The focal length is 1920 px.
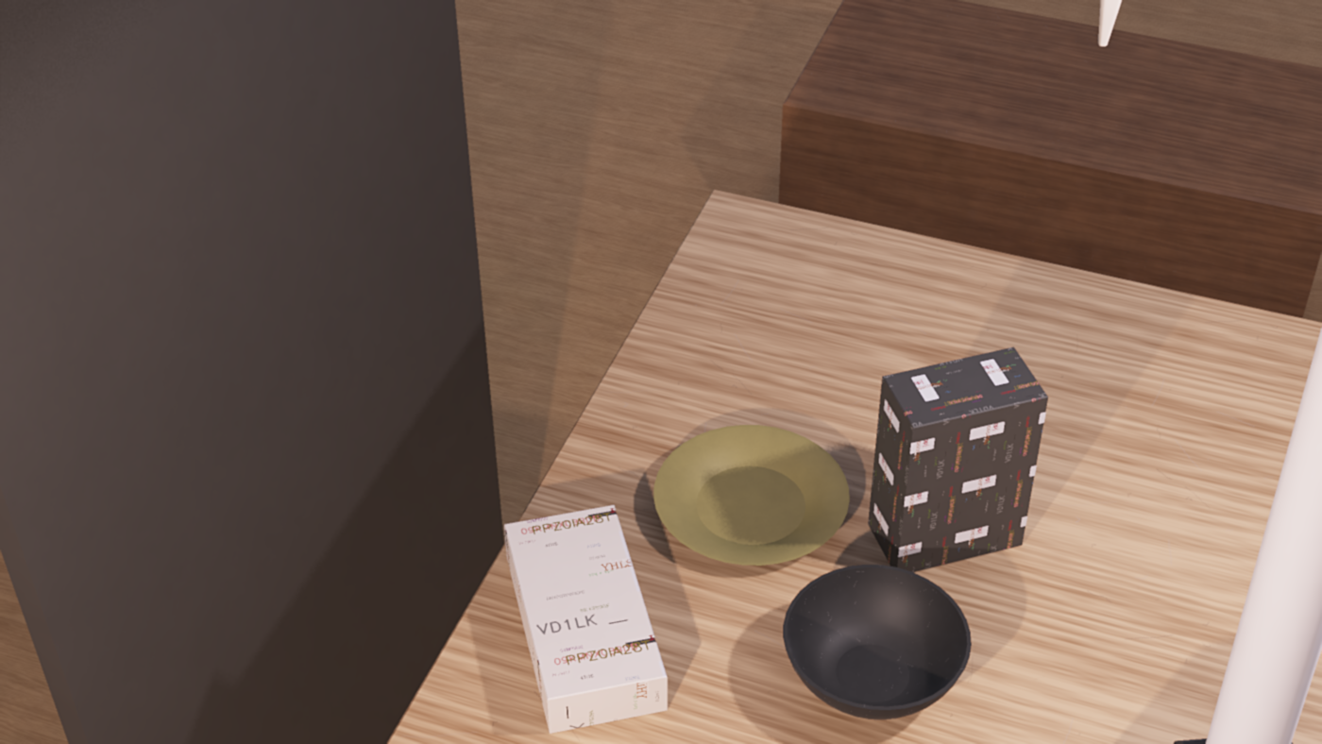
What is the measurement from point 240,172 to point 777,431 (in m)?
0.47

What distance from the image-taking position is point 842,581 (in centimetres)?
140.8

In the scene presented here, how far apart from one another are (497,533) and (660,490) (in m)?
0.80

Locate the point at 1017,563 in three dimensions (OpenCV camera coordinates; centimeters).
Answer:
(27.4, 14.7, 147.1)

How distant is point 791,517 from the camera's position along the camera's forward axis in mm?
1502

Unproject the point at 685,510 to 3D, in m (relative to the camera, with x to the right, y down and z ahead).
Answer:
(0.019, 0.108, 1.502)

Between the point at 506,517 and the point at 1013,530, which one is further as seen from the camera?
the point at 506,517

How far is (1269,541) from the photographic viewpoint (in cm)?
105.5

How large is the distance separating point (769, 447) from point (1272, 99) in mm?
1461

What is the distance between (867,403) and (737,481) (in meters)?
0.15

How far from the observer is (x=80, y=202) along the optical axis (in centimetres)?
130.3

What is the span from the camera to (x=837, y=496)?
1.50m

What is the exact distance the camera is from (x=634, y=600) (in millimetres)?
1394

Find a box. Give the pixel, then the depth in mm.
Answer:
(584,619), 1381 mm

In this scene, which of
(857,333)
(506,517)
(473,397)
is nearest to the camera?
(857,333)

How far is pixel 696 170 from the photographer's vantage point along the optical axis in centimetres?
320.1

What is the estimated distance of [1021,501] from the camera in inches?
56.99

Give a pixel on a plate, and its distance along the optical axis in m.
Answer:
[751,495], 1.521 m

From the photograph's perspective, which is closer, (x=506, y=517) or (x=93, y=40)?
(x=93, y=40)
